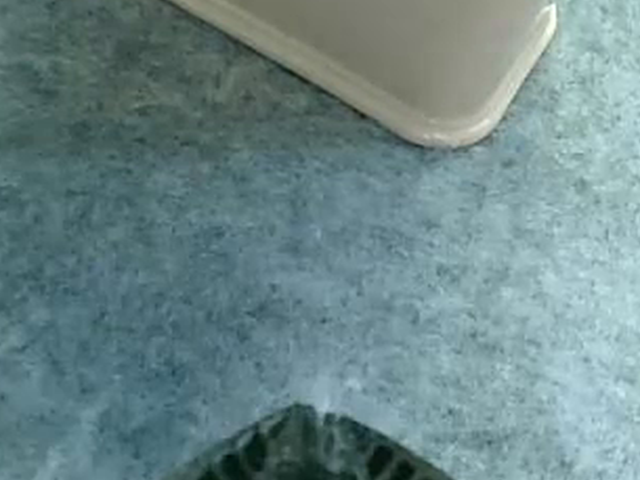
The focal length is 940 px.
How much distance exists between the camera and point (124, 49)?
229 mm

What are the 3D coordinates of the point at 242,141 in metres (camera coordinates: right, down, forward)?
(-0.018, -0.023, 0.220)

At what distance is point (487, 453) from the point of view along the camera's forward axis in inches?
7.51

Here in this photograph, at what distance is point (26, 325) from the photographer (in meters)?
0.187

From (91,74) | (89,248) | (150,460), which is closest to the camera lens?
(150,460)

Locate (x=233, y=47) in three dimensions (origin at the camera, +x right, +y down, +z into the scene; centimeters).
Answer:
(-2.1, -4.8, 23.6)

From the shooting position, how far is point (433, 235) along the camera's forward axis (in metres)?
0.217

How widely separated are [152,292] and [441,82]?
8.4cm

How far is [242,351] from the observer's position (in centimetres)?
19.2

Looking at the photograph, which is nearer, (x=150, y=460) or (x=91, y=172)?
(x=150, y=460)

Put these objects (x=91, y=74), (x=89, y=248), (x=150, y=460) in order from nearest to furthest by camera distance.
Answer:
(x=150, y=460) < (x=89, y=248) < (x=91, y=74)

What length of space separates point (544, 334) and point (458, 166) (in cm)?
4.7

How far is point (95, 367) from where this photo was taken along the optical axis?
0.185m

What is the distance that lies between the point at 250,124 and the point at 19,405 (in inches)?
3.27

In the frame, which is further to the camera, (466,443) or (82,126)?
(82,126)

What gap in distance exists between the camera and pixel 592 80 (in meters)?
0.255

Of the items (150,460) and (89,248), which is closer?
(150,460)

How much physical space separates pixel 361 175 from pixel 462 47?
0.123ft

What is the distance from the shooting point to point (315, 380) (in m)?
0.192

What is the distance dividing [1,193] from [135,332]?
0.042 m

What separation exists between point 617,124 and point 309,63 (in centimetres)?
8.4

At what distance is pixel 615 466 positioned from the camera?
0.194 meters

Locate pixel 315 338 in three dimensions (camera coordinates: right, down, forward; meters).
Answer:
(-0.001, 0.021, 0.196)
